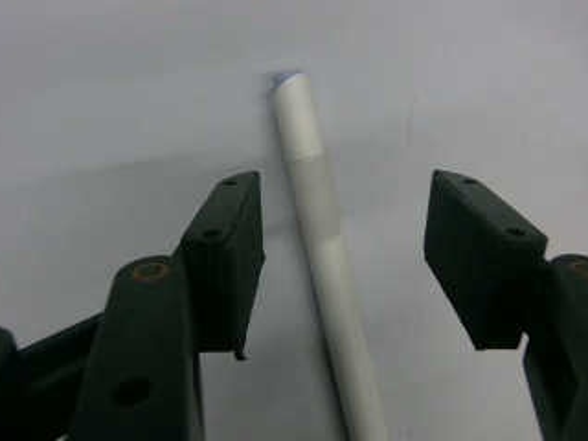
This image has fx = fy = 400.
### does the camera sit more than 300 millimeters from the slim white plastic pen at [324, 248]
Nope

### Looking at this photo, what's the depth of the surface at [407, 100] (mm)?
I'd say 143 millimeters.

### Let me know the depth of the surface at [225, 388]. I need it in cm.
Looks like 13.5 centimeters.

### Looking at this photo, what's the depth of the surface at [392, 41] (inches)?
The camera is 5.6 inches from the surface at [392, 41].

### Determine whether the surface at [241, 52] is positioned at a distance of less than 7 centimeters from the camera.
Nope

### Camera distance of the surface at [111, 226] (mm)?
Roughly 129 millimeters from the viewpoint.

